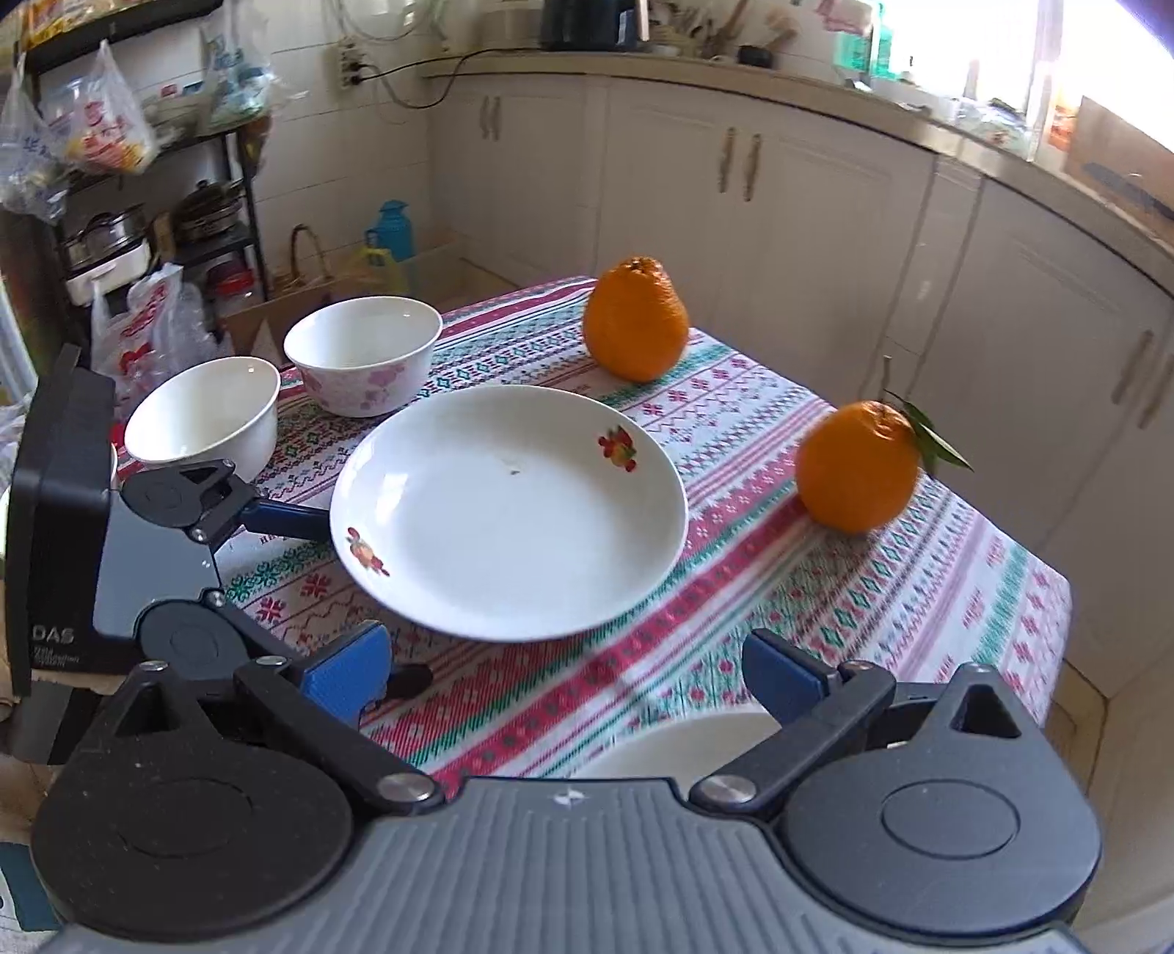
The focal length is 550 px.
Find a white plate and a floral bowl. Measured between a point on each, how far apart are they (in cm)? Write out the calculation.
White plate: at (507, 514), depth ≈ 30.9 cm
Floral bowl: at (364, 352), depth ≈ 38.7 cm
Offset in the image plane ≈ 17.1 cm
Depth offset = 38.7 − 30.9 = 7.8 cm
Total distance = √(offset in the image plane² + depth offset²) = √(17.1² + 7.8²) = 18.8 cm
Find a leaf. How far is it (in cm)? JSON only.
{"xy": [938, 444], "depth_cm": 25.2}
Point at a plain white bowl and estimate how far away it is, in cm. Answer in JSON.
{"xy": [201, 414], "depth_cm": 31.6}
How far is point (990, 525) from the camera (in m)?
0.331
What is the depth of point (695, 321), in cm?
116.8
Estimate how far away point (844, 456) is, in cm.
28.5
